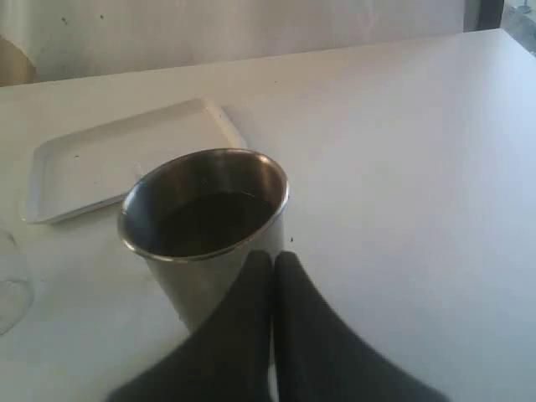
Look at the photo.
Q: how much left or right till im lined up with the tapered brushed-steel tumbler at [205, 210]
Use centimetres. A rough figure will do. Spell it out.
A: left: four centimetres
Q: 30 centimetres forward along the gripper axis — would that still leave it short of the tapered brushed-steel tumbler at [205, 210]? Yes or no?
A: no
